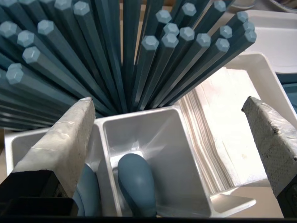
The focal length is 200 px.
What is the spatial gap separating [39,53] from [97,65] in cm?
4.1

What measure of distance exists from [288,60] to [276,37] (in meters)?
0.043

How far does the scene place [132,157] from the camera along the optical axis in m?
0.240

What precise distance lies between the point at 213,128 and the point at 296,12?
299mm

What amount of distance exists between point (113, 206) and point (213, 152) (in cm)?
10.0

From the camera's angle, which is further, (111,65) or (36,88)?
(111,65)

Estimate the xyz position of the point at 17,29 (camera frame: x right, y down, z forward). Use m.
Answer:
(-0.055, -0.034, 0.086)

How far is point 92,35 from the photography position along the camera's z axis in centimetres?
10.0

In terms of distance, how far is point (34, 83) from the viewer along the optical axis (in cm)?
9.2

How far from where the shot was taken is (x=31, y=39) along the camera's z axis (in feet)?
0.277

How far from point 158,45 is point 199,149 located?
0.128 m

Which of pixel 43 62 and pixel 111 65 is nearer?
pixel 43 62

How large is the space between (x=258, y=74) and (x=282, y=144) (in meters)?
0.199

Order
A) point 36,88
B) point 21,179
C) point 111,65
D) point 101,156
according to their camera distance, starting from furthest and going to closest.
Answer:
point 101,156, point 111,65, point 36,88, point 21,179

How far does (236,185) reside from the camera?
6.74 inches

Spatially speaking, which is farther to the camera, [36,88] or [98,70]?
[98,70]

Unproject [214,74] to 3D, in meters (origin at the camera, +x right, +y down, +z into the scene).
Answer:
(0.076, -0.042, 0.230)

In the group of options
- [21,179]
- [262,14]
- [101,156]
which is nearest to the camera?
[21,179]

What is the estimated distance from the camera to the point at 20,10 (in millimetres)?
86

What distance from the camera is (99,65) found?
120 millimetres

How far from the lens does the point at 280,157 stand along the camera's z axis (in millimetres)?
82

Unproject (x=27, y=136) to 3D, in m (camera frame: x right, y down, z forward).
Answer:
(-0.090, 0.019, 0.151)

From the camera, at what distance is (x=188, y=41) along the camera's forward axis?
94 millimetres
